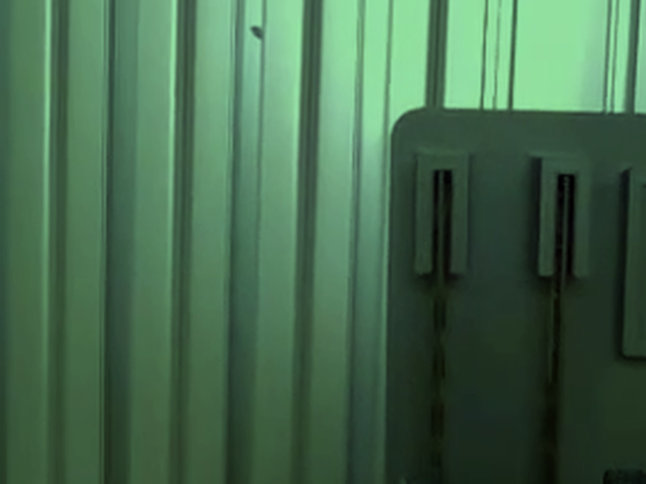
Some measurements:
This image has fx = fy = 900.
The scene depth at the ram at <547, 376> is 27.4 centimeters.
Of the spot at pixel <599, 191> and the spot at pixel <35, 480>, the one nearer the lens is the spot at pixel <599, 191>.
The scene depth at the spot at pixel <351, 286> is 29.0 centimeters.
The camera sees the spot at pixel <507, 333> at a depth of 27.5 centimeters.
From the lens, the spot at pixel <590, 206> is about 26.6 centimeters away.
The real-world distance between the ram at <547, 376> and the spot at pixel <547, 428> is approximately 1.7 centimeters.
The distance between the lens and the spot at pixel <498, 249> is 27.3 centimeters.
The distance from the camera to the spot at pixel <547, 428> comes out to 27.6 centimeters.
